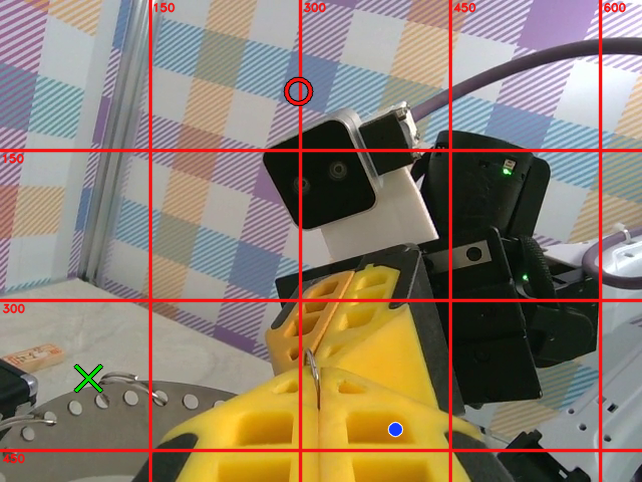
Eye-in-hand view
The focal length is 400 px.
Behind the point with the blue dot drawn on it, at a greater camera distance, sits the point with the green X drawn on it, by 0.418m.
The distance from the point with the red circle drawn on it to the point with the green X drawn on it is 0.543m.
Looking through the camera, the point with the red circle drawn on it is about 0.693m away.
